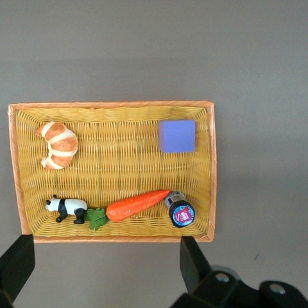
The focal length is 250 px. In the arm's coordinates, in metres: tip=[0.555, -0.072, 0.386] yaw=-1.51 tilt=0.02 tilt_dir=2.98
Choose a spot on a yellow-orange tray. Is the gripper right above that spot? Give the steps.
Yellow-orange tray: at (15, 167)
Where the gripper would land: (118, 166)
Error right in the picture ≈ -0.201 m
Error up in the picture ≈ 0.010 m
Picture right, in the arm's axes = (cos(yaw), sin(yaw)) = (cos(-1.51), sin(-1.51)) = (0.061, -0.998)
Picture up, in the arm's axes = (-sin(yaw), cos(yaw)) = (0.998, 0.061)
Move = error right * picture right + error up * picture up = -0.201 * (0.061, -0.998) + 0.010 * (0.998, 0.061) = (-0.002, 0.201) m
Goal = tip + move = (0.555, -0.072) + (-0.002, 0.201) = (0.553, 0.129) m
Distance to move = sqrt((-0.002)^2 + 0.201^2) = 0.201 m
Lined up (within 0.02 m)? 0.201 >= 0.02, so no
